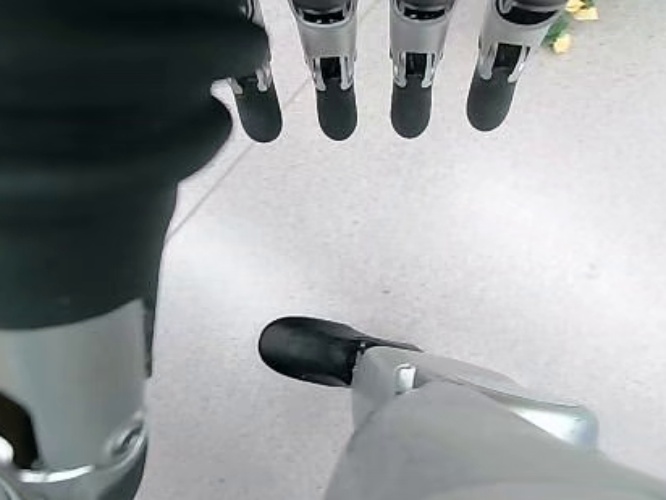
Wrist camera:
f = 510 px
camera to the spot at pixel [592, 169] distance pls
A rough figure will do. Spell it out.
five hundred seventy-five millimetres
What depth would a depth sensor at the camera report for the spot at pixel [73, 277]? A rough figure will do. Spell it out.
sixty-three millimetres
Would the spot at pixel [631, 12] be more than 760 millimetres from the camera in this shot? Write 1 for yes and 0 for no.
0
Would you say the spot at pixel [241, 390] lies more than 800 millimetres from where the camera is? Write 1 for yes and 0 for no.
0
Looking from the camera, how much further away is the spot at pixel [553, 287] than the spot at pixel [459, 392]? A rough figure will do. Spell it out.
two hundred eighty millimetres
